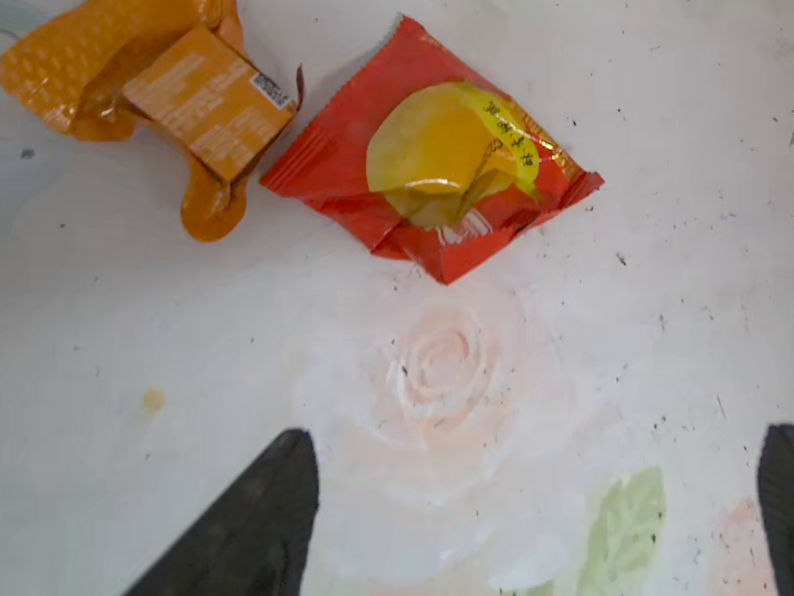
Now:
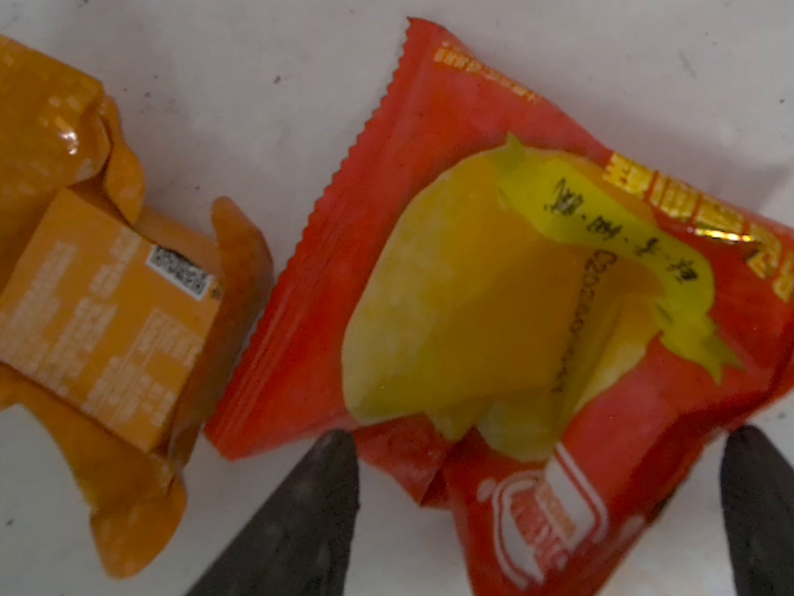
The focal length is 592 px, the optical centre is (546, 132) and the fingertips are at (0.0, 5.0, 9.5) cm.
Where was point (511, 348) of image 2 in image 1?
[452, 171]
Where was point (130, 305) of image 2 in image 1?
[234, 100]
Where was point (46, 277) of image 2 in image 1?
[180, 70]
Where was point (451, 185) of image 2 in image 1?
[435, 92]
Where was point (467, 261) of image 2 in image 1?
[441, 125]
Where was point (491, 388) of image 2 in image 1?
[437, 189]
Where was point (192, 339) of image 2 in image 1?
[270, 128]
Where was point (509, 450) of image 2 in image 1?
[428, 226]
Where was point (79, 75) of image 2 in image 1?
out of view
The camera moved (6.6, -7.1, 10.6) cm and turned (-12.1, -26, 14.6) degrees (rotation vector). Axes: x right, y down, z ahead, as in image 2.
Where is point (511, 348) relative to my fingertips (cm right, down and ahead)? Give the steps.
Match in image 1: (452, 171)
Lens distortion: small
Without the rotation = (452, 171) rotated by (12.1, 26, -14.6) degrees = (722, 31)
Parallax in y = 31 - 348 = -317 px
Pixels from centre = 31 - 132 = -101 px
Depth = (focal length × move down - pixels from centre × move ahead) / parallax = (592 × (-7.1) - (-101) × 10.6) / (-317) = (-4203.2 - (-1070.6)) / (-317) = -3132.6 / (-317) = 9.9 cm
Right of the camera ≈ -0.6 cm
Down from the camera ≈ 3.4 cm
From the fingertips = (right, down, depth) - fingertips = (-0.6, 3.4, 9.9) - (0.0, 5.0, 9.5) = (-0.6, -1.6, 0.4) cm
If I closed now, would that point be between the fingertips? maybe
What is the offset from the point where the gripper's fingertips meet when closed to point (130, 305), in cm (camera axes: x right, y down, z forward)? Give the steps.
Match in image 1: (234, 100)
Lens distortion: small
Without the rotation = (234, 100) rotated by (12.1, 26, -14.6) degrees = (509, 23)
Parallax in x = 509 - 130 = 379 px
Pixels from centre = 509 - 546 = -37 px
Depth = (focal length × move right - pixels from centre × move ahead) / parallax = (592 × 6.6 - (-37) × 10.6) / 379 = (3907.2 - (-392.2)) / 379 = 4299.4 / 379 = 11.3 cm
Right of the camera ≈ -7.9 cm
Down from the camera ≈ 3.1 cm
From the fingertips = (right, down, depth) - fingertips = (-7.9, 3.1, 11.3) - (0.0, 5.0, 9.5) = (-7.9, -1.9, 1.8) cm
If I closed now, would that point be between the fingertips? no
